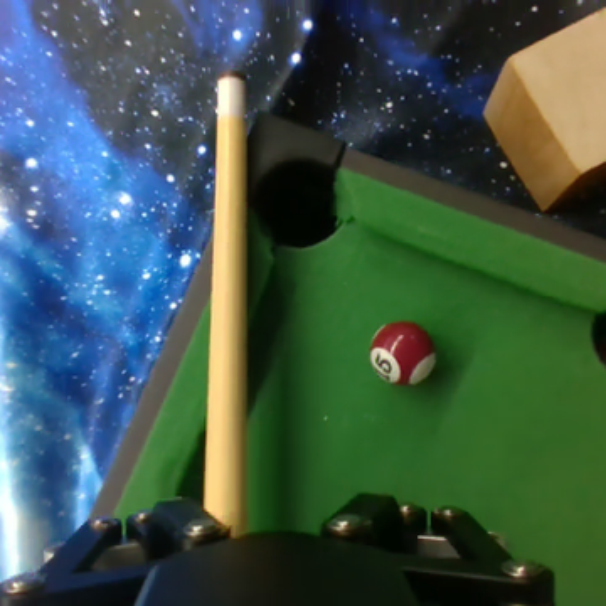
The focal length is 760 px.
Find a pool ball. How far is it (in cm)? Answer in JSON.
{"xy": [401, 352], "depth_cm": 29.4}
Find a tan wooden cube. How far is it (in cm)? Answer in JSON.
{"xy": [595, 98], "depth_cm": 31.2}
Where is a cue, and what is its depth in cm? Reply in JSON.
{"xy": [221, 337], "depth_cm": 27.4}
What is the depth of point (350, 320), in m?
0.312
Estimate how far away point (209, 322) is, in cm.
29.8
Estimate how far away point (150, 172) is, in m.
0.382
